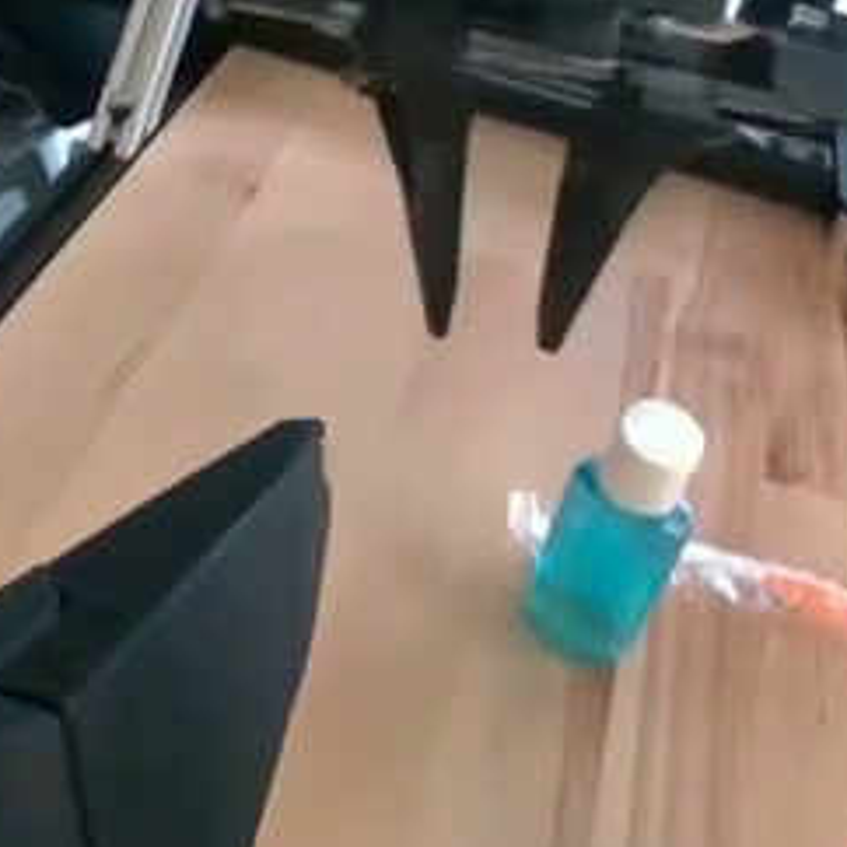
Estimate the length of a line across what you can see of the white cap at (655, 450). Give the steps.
Real size ≈ 2.8 cm
Endpoints: (630, 508), (674, 408)
Size in the image = √((674 - 630)² + (508 - 408)²) = 109 px
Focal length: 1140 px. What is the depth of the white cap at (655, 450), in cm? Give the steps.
Depth = focal length · real size / size in the image = 1140 · 2.8 / 109 = 29.3 cm
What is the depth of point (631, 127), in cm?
29.9
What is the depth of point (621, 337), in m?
0.447
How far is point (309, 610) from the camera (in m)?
0.100
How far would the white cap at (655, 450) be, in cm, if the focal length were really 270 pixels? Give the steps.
Depth = focal length · real size / size in the image = 270 · 2.8 / 109 = 6.9 cm
